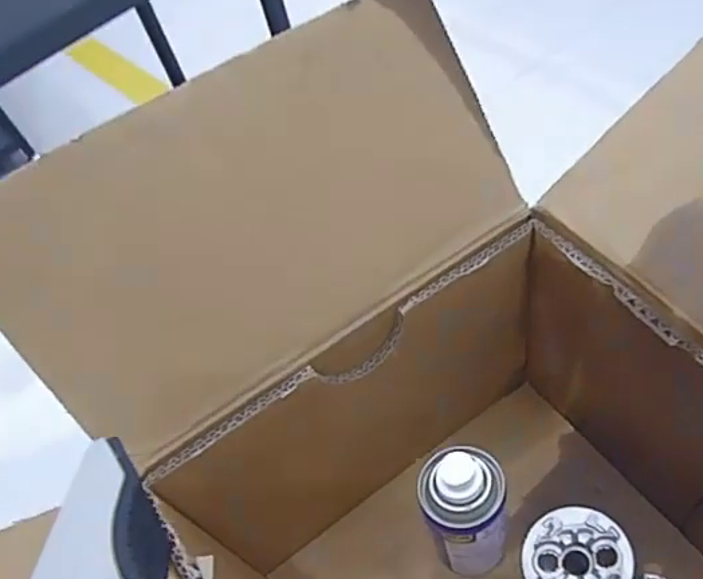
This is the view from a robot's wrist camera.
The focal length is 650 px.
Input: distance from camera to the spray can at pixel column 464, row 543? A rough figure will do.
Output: 31 centimetres
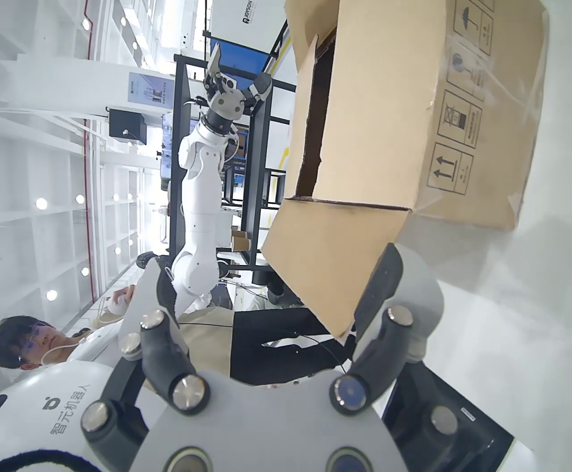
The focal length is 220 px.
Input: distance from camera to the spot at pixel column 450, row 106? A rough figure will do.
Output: 16 centimetres
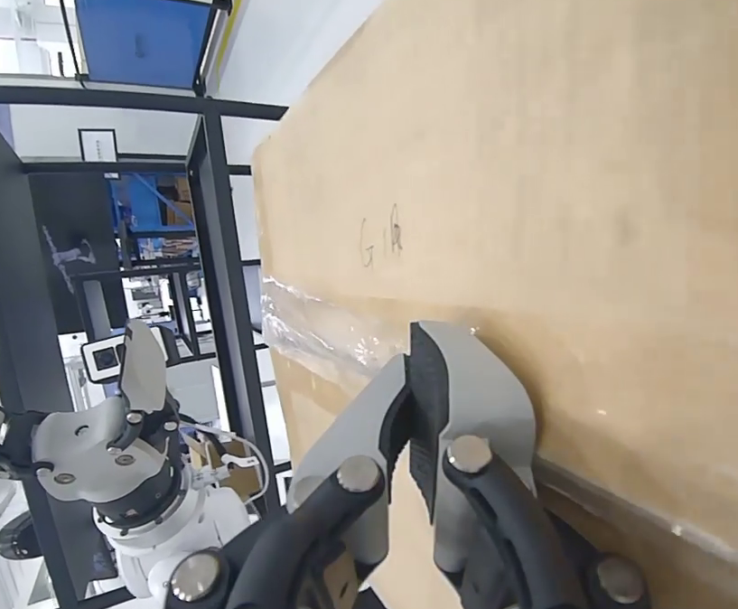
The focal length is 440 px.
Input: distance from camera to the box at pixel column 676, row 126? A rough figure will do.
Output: 6 centimetres
